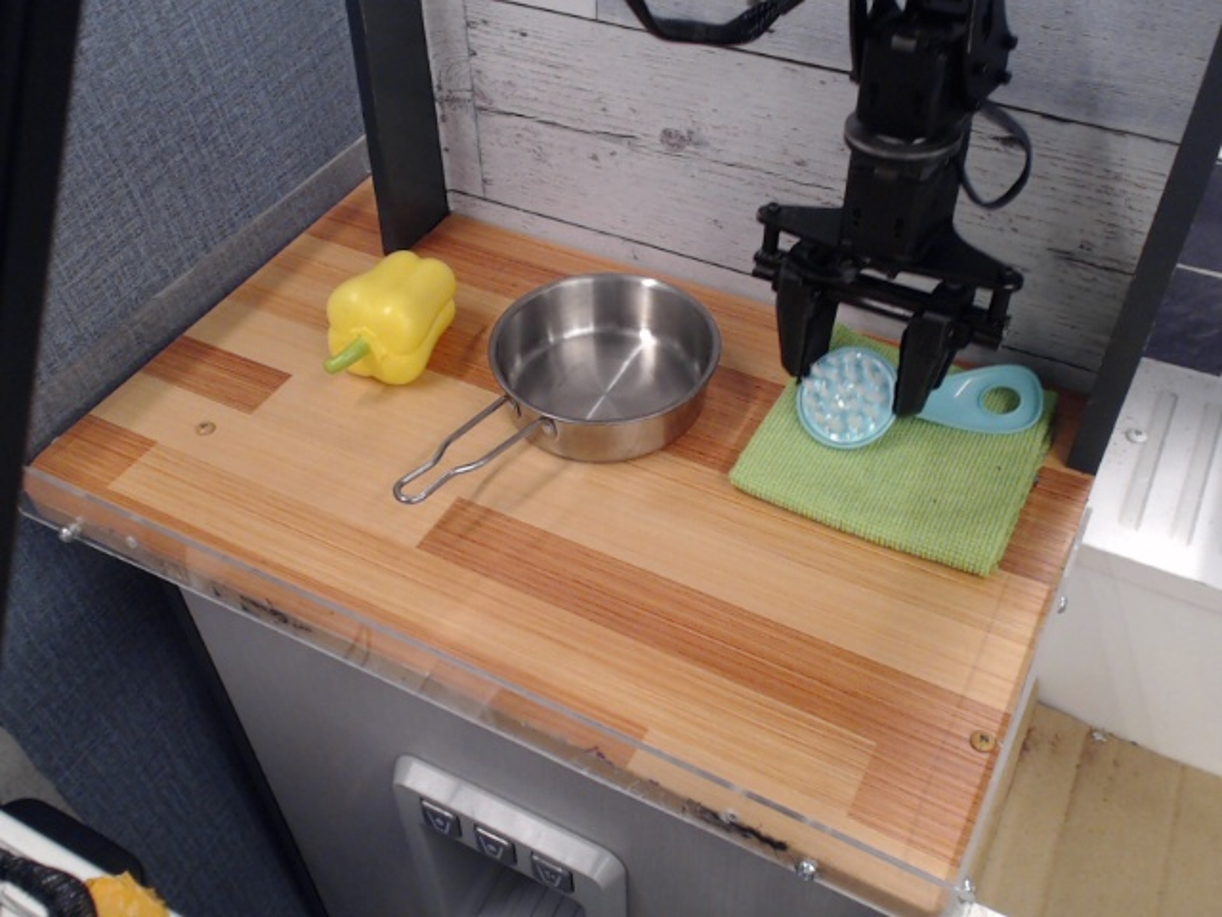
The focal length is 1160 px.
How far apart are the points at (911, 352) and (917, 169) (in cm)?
7.2
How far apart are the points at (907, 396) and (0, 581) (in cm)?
35.2
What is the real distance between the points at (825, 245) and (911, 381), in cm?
6.2
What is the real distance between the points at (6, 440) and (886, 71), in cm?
31.1
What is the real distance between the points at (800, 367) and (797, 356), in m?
0.006
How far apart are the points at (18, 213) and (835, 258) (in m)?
0.36
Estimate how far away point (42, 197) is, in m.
0.15
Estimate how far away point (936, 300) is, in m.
0.43
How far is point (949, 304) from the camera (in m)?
0.43
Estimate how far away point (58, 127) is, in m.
0.14
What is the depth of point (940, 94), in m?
0.38
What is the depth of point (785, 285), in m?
0.45
